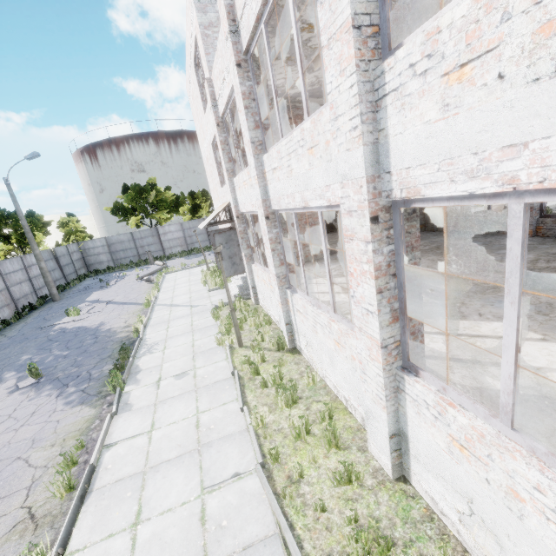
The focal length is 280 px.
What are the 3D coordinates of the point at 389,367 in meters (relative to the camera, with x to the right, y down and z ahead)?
(1.49, 1.20, 3.72)

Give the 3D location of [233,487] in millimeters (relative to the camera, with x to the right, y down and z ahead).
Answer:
(-731, 3429, 4543)

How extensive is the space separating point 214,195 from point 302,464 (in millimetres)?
17157

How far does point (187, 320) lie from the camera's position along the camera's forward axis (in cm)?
1225

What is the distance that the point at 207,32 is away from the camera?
1014 cm

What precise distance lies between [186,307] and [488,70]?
45.1 ft

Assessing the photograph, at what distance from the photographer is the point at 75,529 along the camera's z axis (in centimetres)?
436

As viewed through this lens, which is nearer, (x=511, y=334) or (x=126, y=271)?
(x=511, y=334)

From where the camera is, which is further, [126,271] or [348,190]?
[126,271]

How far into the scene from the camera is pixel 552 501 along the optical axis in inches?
86.3

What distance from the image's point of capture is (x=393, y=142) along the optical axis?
2.80 m

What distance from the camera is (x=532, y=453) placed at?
237 centimetres

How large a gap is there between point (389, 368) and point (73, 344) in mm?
13222

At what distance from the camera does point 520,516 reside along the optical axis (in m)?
2.49

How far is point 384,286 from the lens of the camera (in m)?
3.42

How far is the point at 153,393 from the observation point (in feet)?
24.4

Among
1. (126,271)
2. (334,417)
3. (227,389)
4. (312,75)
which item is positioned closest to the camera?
(334,417)

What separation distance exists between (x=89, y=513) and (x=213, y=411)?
2.55 meters

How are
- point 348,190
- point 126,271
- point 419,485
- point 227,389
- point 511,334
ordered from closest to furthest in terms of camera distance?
point 511,334 → point 348,190 → point 419,485 → point 227,389 → point 126,271

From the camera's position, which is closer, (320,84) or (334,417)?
(334,417)

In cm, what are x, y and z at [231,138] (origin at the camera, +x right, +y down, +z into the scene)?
(-181, -544, 1084)

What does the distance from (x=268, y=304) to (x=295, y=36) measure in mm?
8088

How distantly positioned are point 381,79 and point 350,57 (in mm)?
392
